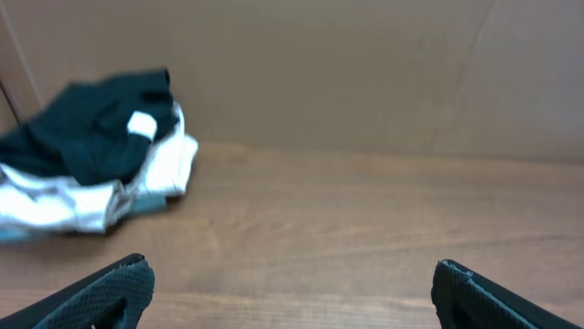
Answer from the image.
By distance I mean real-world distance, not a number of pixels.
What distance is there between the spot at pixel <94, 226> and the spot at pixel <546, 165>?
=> 865mm
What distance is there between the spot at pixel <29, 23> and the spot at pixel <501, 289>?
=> 706mm
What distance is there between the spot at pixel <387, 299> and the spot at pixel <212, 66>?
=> 469mm
